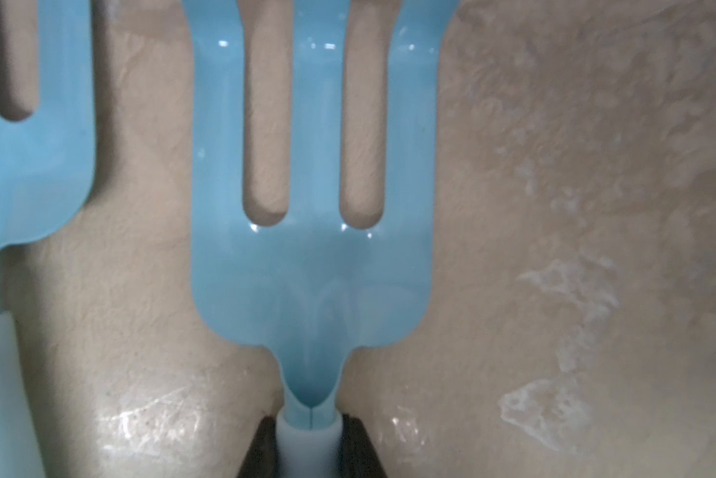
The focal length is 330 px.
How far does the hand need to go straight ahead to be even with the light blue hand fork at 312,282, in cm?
Around 1.8 centimeters forward.

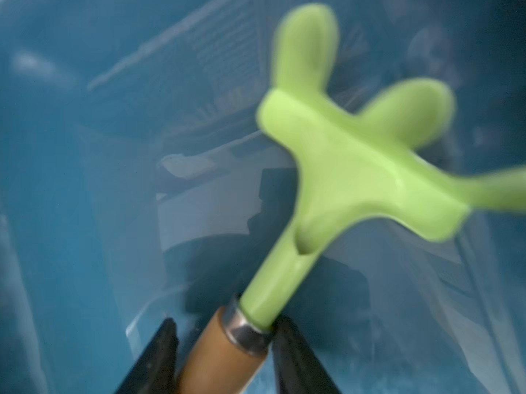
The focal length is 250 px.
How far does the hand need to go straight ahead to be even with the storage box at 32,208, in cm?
Around 3.4 centimeters forward.

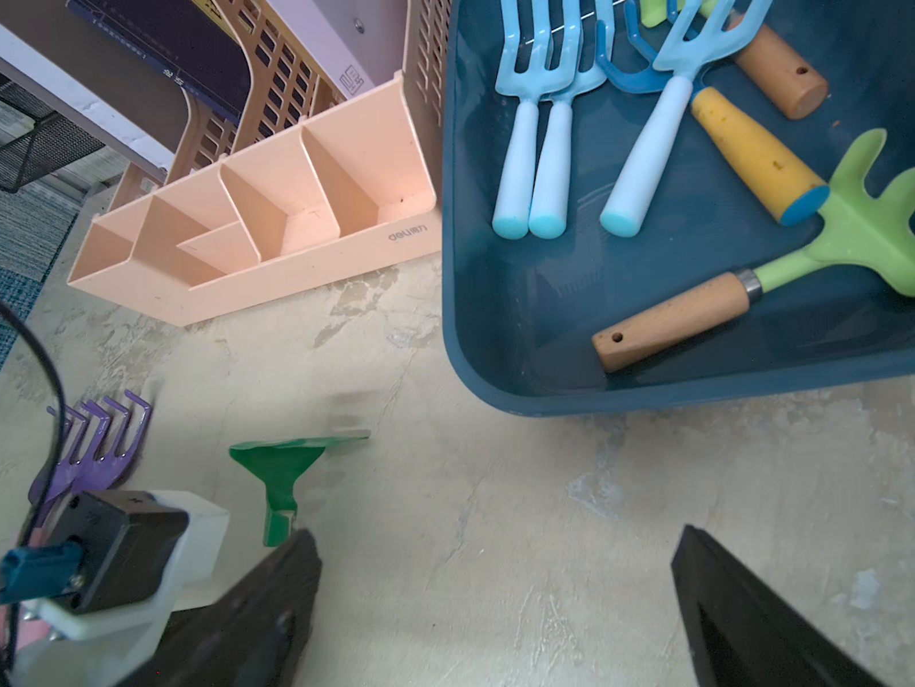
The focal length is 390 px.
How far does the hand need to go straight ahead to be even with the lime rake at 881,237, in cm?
Around 13.0 centimeters forward.

